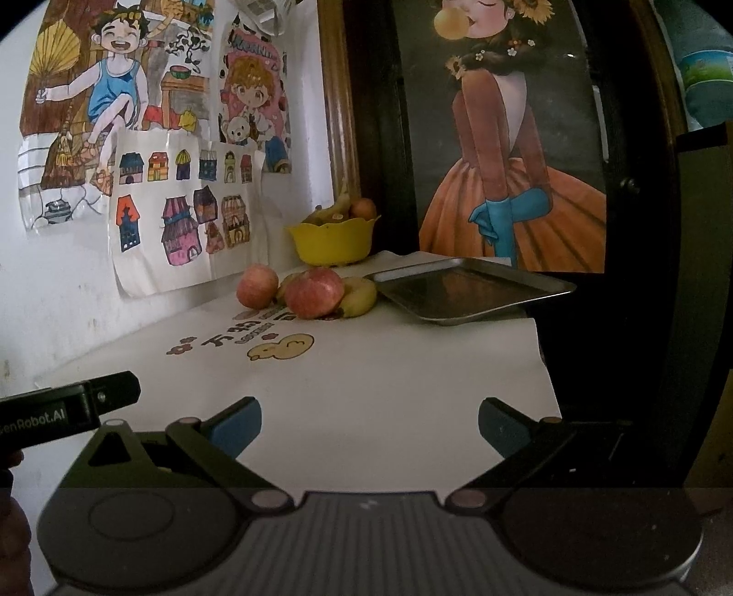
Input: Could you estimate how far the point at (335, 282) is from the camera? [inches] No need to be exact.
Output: Roughly 16 inches.
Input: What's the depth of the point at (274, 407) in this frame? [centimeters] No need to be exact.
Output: Roughly 22 centimeters.
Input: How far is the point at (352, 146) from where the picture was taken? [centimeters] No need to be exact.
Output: Roughly 80 centimeters.
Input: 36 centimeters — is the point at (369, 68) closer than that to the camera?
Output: No.
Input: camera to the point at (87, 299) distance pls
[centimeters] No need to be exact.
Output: Roughly 33 centimeters.
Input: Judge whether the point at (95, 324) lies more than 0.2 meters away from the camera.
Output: Yes.
